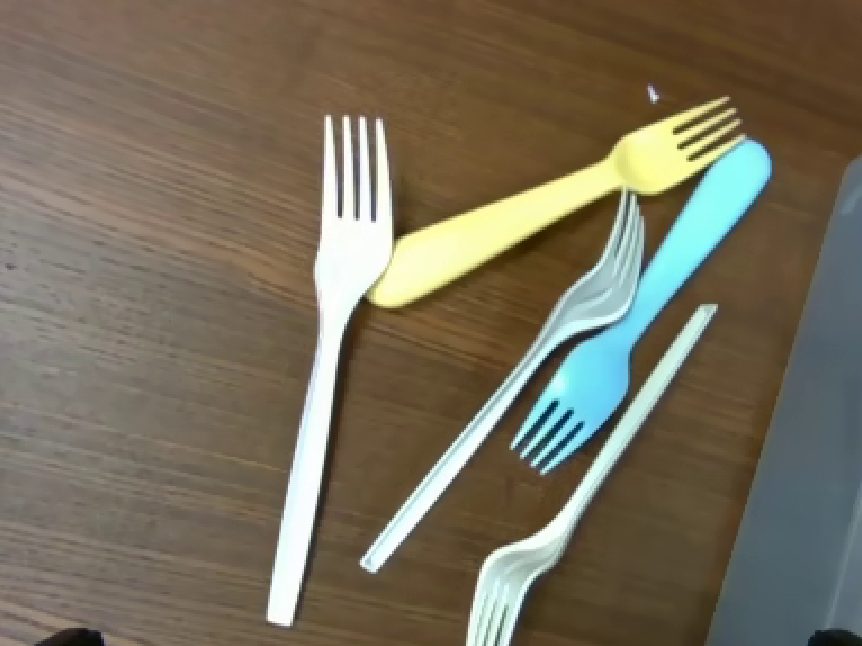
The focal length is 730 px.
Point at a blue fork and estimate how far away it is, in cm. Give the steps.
Location: (644, 304)
Edges: (529, 465), (767, 150)
Size in the image = sqrt((767 - 529)^2 + (465 - 150)^2) = 395 px
Real size: about 15.7 cm
Distance from the camera = focal length * real size / size in the image = 730 * 15.7 / 395 = 29.0 cm
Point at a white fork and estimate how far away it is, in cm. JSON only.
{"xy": [322, 359], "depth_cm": 25.0}
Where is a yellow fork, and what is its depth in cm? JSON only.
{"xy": [527, 214], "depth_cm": 26.2}
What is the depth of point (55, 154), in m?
0.243
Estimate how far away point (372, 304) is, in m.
0.258
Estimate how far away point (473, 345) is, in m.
0.264
